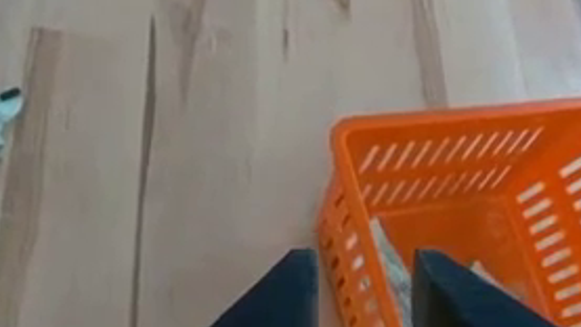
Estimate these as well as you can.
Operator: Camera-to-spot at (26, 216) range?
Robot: 22.6cm.
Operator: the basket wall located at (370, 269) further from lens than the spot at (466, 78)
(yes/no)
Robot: No.
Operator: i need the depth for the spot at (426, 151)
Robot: 23.6cm.
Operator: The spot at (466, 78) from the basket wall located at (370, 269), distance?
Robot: 14.7cm.
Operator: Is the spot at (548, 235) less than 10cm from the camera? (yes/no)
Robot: No.
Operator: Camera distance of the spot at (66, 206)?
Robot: 23.2cm.
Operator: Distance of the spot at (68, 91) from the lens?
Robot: 25.1cm.
